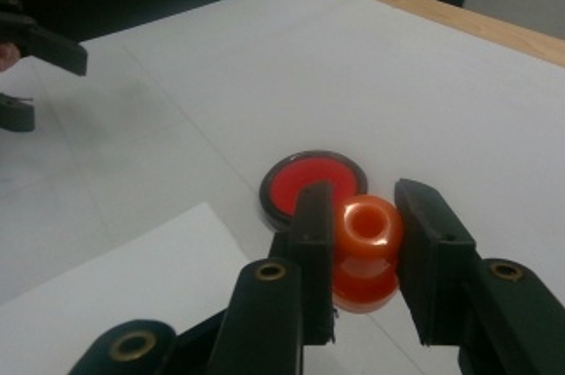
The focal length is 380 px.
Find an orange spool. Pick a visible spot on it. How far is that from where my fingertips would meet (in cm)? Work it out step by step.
Where the fingertips would meet: at (361, 212), depth ≈ 11.2 cm
Orange spool: at (369, 226), depth ≈ 9.7 cm
Forward = object depth - fingertip depth = 9.7 - 11.2 = -1.5 cm
Right of the fingertips ≈ 0.1 cm
Down from the fingertips ≈ 0.3 cm
Total distance = √(forward² + right² + down²) = √((-1.5)² + 0.1² + 0.3²) = 1.5 cm
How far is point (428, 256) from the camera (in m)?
0.076
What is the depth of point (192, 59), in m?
0.404
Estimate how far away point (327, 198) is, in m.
0.095
